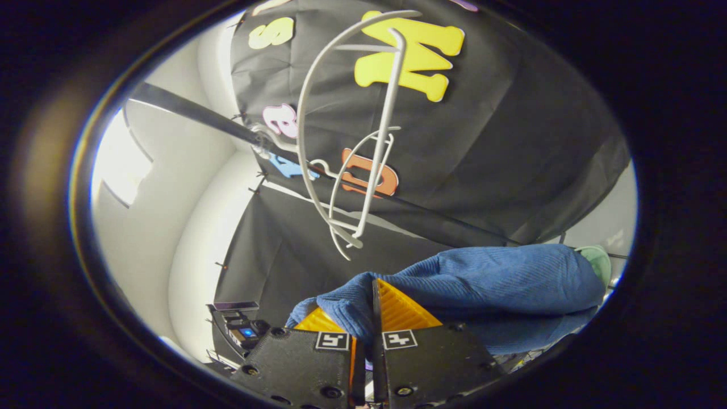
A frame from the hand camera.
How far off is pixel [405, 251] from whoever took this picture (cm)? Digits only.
98.4
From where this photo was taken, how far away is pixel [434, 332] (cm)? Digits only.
6.1
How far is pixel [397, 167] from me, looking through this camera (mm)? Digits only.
725
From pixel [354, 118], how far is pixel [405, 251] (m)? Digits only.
0.804
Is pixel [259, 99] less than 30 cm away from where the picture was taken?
No
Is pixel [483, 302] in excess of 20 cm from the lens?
No
